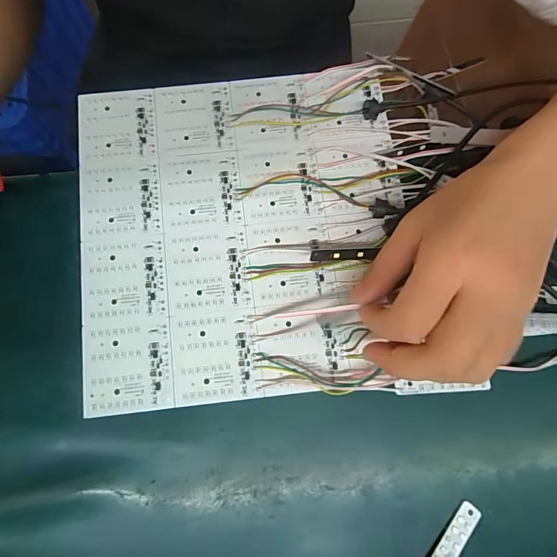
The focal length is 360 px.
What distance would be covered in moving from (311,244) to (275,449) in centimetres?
13.4

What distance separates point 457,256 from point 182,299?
0.16 meters

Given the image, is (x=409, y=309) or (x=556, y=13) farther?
(x=556, y=13)

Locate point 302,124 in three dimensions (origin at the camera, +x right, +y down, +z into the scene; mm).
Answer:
(17, -116, 266)

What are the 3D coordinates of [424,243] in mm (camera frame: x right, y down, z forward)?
(73, -19, 191)

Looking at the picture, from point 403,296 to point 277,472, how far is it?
5.30 inches

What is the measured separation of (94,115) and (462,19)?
0.69m

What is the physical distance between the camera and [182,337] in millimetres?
240

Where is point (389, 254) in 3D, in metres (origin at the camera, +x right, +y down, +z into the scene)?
(0.064, -0.015, 0.220)

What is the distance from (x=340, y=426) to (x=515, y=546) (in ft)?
0.39

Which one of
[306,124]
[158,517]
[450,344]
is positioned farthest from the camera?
[306,124]

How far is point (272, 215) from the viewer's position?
25.6cm

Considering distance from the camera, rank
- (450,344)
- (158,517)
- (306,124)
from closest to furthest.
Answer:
(450,344) < (158,517) < (306,124)

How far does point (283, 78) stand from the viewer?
26.9 centimetres

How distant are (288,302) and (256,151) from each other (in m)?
0.11

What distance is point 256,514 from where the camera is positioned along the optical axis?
23.2 centimetres

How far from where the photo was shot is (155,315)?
239 mm

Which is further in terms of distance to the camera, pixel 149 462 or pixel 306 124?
pixel 306 124

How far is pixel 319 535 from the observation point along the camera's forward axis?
0.23 m

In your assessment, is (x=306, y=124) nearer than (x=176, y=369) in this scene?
No

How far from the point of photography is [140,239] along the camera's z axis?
0.801 feet

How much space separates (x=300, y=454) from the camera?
24.0cm

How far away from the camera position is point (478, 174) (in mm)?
206
